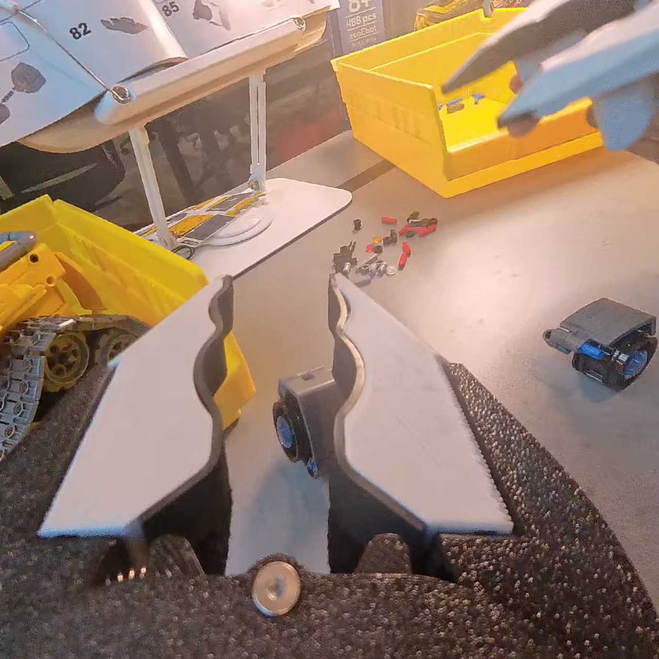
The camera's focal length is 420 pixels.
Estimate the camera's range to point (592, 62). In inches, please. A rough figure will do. 7in, roughly.
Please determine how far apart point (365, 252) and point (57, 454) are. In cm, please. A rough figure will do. Close to 32cm.
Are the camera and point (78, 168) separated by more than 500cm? No
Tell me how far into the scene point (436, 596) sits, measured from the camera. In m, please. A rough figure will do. 0.05m or so.
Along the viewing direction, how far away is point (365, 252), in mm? The camera is 372mm from point (365, 252).
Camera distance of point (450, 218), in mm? 385mm from the camera.
